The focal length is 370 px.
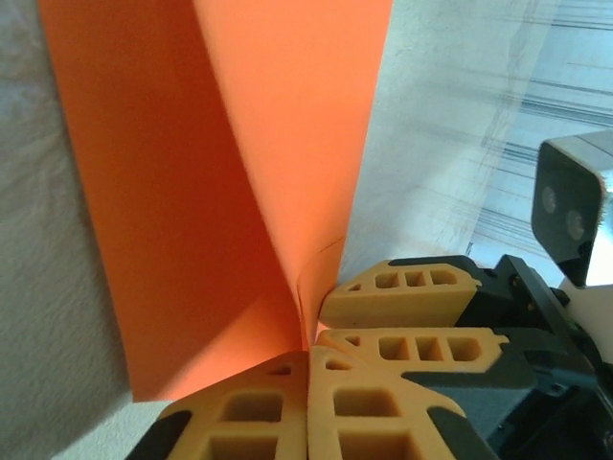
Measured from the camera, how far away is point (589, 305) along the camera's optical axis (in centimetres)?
14.1

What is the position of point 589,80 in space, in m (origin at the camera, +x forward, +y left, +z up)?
(0.503, -0.391, 0.201)

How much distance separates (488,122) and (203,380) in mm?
344

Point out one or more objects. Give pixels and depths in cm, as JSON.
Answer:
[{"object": "paper", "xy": [240, 145], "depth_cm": 8.2}]

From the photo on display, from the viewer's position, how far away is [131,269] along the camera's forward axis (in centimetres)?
7.0

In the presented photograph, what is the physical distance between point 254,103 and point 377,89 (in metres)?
0.066

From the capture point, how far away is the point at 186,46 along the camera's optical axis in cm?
6.3

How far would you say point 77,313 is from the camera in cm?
6.5

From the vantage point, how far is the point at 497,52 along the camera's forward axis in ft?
0.878

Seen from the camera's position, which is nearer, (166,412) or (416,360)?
(166,412)

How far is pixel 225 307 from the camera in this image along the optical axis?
0.099 meters

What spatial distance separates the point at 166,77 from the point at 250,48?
2.1cm

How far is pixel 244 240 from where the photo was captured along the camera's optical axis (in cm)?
9.5

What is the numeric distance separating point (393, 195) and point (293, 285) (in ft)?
0.285

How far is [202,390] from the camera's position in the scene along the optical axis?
0.071m

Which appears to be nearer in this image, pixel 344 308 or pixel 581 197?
pixel 581 197

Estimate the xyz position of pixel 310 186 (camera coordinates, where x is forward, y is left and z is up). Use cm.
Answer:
(11.4, -0.2, 1.3)

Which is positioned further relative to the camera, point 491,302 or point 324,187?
point 491,302
